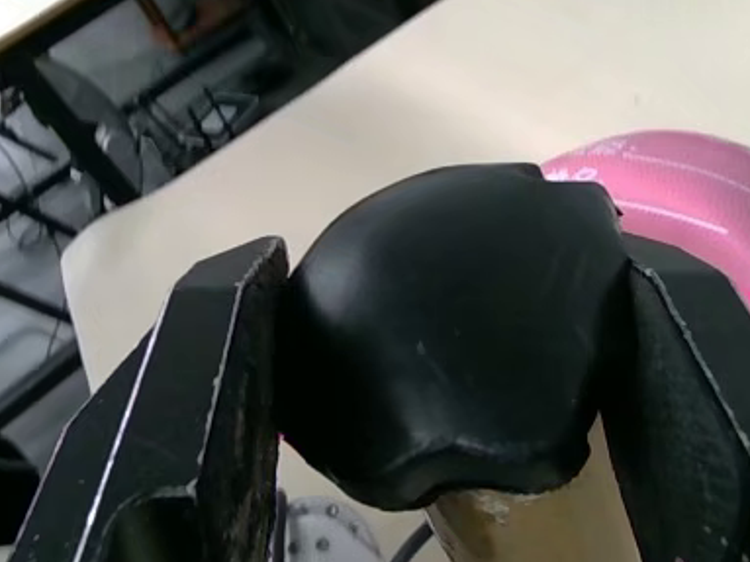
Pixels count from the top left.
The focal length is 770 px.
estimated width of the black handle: 4 centimeters
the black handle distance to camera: 8 centimeters
